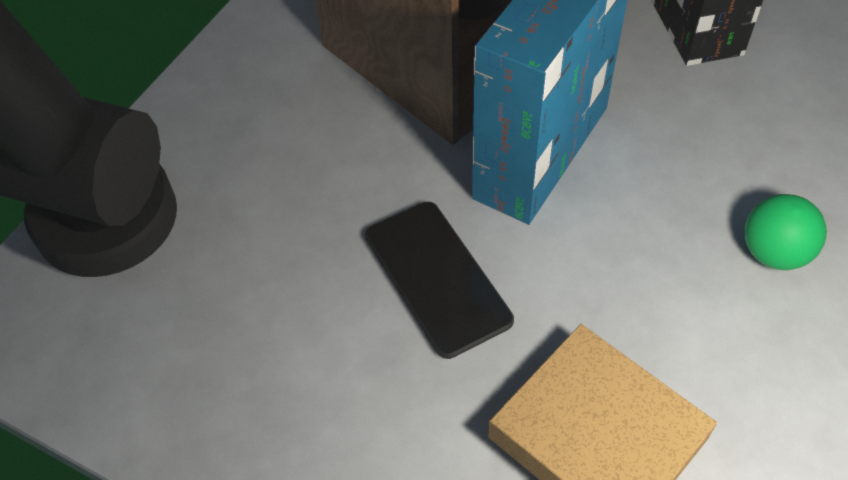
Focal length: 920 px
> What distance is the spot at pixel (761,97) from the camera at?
942 mm
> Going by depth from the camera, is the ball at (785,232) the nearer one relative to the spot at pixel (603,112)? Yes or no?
Yes
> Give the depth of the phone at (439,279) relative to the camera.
820 mm
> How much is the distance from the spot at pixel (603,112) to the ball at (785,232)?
234 mm
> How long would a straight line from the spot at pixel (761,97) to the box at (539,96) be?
339 mm
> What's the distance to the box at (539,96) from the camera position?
720 mm
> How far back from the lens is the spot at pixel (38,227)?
833 mm
